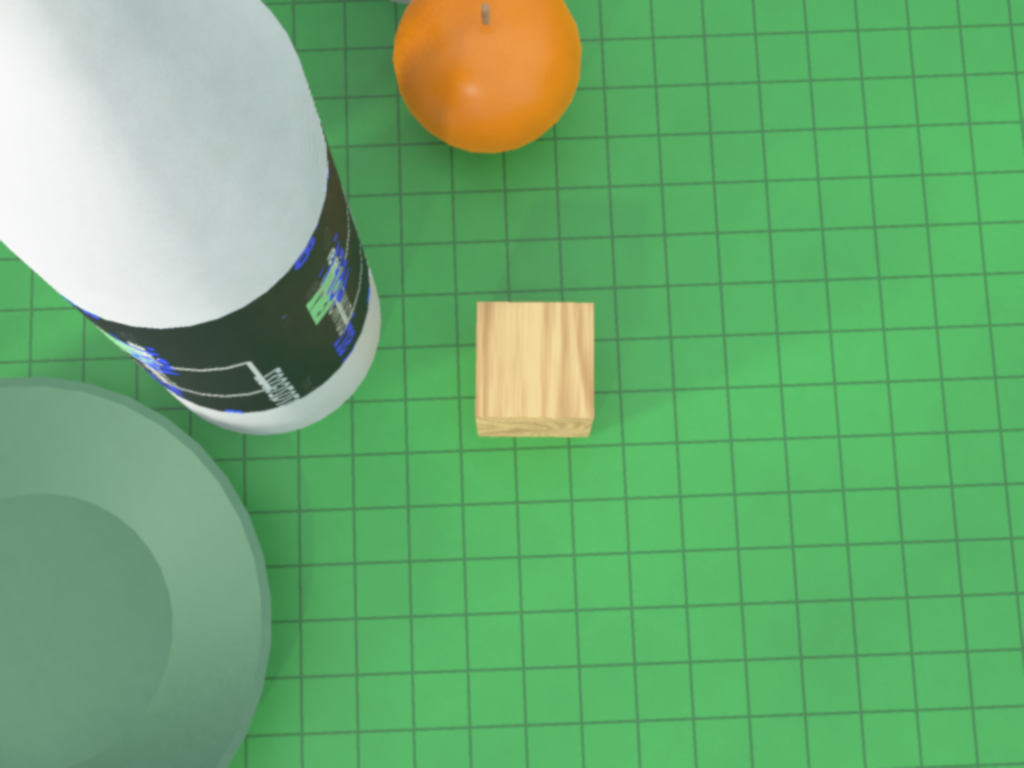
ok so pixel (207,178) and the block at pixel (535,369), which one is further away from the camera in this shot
the block at pixel (535,369)
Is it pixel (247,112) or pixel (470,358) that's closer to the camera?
pixel (247,112)
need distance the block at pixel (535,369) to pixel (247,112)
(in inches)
approx. 7.1 inches
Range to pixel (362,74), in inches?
approx. 21.2 inches
